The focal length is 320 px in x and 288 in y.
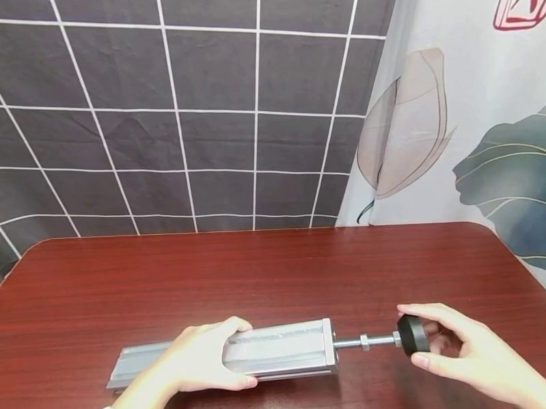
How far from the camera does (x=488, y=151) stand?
602 mm

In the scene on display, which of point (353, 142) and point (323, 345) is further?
point (353, 142)

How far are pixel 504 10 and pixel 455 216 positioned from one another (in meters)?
0.438

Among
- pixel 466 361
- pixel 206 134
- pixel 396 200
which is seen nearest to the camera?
pixel 466 361

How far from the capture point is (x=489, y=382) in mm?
304

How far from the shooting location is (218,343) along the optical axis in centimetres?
38.5

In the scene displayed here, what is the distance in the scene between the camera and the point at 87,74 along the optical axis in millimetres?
453

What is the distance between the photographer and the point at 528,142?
57.4cm

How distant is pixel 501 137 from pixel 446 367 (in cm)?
48.6

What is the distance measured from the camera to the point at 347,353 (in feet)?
1.636

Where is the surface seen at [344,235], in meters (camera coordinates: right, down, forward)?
(0.159, 0.076, 0.713)

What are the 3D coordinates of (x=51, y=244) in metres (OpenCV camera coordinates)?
(-0.460, 0.093, 0.670)

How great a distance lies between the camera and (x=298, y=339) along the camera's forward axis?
389mm

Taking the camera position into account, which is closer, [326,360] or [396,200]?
[326,360]

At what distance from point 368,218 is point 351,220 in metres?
0.038

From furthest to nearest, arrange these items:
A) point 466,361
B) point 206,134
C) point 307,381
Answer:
point 206,134 > point 307,381 > point 466,361

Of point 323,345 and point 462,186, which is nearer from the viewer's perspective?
point 323,345

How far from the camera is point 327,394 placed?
1.458 feet

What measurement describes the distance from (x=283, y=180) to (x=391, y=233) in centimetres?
28.9

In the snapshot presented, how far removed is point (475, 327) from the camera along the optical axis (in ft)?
1.081

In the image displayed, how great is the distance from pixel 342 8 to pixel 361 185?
35.0 cm

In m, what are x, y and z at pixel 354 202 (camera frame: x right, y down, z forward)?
(0.174, -0.004, 0.682)

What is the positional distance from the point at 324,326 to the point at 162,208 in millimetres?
422
